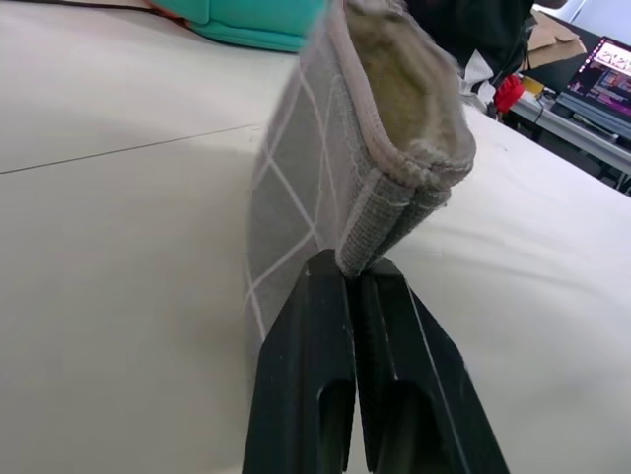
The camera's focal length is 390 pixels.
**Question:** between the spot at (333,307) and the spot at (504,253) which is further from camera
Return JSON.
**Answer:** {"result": "spot at (504,253)"}

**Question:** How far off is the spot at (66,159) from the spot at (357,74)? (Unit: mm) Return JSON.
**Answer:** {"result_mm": 219}

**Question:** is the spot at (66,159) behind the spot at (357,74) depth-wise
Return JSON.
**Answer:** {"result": true}

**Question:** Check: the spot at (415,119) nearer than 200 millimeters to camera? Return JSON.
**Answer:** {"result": true}

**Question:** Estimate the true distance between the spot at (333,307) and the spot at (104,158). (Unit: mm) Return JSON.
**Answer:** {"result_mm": 247}

